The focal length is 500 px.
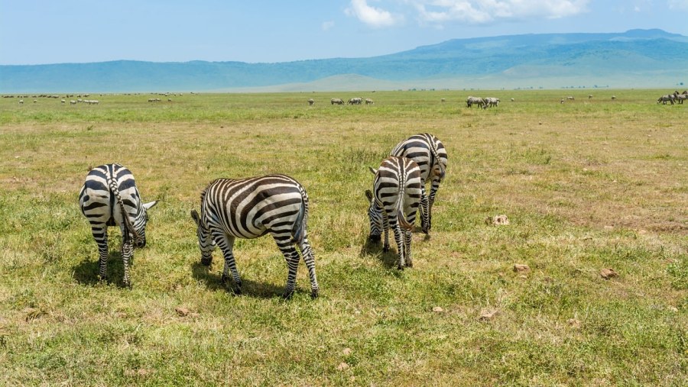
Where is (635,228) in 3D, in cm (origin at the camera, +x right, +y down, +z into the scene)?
(713, 86, 1231)

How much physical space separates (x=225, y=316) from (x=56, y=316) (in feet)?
8.57

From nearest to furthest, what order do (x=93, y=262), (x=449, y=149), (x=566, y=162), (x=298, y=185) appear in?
(x=298, y=185) → (x=93, y=262) → (x=566, y=162) → (x=449, y=149)

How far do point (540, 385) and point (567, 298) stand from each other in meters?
2.66

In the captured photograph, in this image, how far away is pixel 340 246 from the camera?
11.4 meters

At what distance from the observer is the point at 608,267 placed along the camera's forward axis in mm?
9703

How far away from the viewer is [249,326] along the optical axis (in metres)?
7.62

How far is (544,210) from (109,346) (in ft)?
37.6

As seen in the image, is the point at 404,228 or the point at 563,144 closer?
the point at 404,228

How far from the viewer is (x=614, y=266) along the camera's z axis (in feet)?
32.0

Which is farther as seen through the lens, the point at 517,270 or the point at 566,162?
the point at 566,162

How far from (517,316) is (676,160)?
1783 cm

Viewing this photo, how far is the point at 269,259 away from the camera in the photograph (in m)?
10.5

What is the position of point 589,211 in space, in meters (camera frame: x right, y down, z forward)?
(6.72, 0.50, 13.82)

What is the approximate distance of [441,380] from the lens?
6172mm

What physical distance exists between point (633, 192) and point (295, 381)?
45.5 feet

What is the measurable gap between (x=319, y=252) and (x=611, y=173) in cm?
1317

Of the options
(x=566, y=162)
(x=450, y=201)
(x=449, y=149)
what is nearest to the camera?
(x=450, y=201)

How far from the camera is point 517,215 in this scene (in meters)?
13.5

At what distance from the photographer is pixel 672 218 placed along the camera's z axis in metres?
13.0

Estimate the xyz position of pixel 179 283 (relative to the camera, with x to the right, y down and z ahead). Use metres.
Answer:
(-3.07, 1.68, 9.38)

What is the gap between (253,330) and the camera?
7484 mm

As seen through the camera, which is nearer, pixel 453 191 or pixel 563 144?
pixel 453 191
